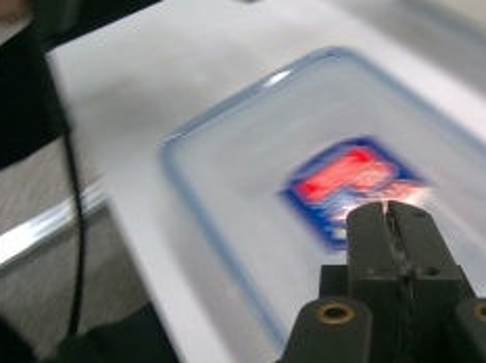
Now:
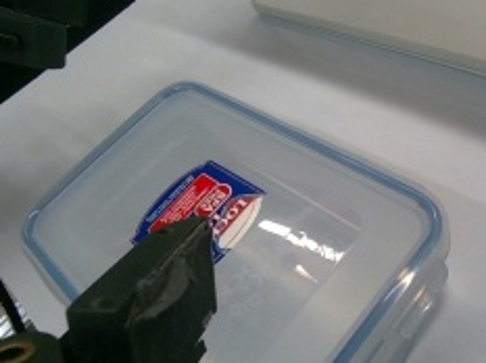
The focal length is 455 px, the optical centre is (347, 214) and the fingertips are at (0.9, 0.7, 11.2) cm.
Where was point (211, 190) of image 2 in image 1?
[368, 166]
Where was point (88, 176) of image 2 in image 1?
[235, 115]
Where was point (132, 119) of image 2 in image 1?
[284, 71]
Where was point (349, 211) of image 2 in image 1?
out of view
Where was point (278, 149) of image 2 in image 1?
[442, 143]
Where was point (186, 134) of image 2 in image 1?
[341, 101]
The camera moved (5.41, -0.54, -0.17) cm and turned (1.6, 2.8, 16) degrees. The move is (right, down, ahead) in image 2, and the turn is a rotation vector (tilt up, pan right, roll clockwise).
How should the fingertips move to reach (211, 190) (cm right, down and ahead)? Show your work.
Match in image 1: (368, 166)
Lens distortion: small
Corrected for the turn = (368, 166) rotated by (-1.6, -2.8, -16) degrees = (334, 178)
Parallax in x = 334 - 211 = 123 px
Pixels from centre = 334 - 347 = -13 px
Depth = (focal length × move right - pixels from centre × move ahead) / parallax = (455 × 5.41 - (-13) × (-0.17)) / 123 = (2461.55 - 2.21) / 123 = 2459.34 / 123 = 20.0 cm
Right of the camera = (x - centre x) × depth / focal length = (211 - 347) × 20.0 / 455 = -6.0 cm
Down from the camera = (y - centre y) × depth / focal length = (190 - 214) × 20.0 / 455 = -1.1 cm
From the fingertips = (right, down, depth) - fingertips = (-6.0, -1.1, 20.0) - (0.9, 0.7, 11.2) = (-6.9, -1.8, 8.8) cm
Between the fingers? no
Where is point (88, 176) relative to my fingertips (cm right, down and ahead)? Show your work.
Match in image 1: (235, 115)
Lens distortion: small
Corrected for the turn = (235, 115) rotated by (-1.6, -2.8, -16) degrees = (190, 165)
Parallax in x = 190 - 88 = 102 px
Pixels from centre = 190 - 347 = -157 px
Depth = (focal length × move right - pixels from centre × move ahead) / parallax = (455 × 5.41 - (-157) × (-0.17)) / 102 = (2461.55 - 26.69) / 102 = 2434.86 / 102 = 23.9 cm
Right of the camera ≈ -13.8 cm
Down from the camera ≈ -2.0 cm
From the fingertips = (right, down, depth) - fingertips = (-13.8, -2.0, 23.9) - (0.9, 0.7, 11.2) = (-14.7, -2.7, 12.7) cm
Between the fingers? no
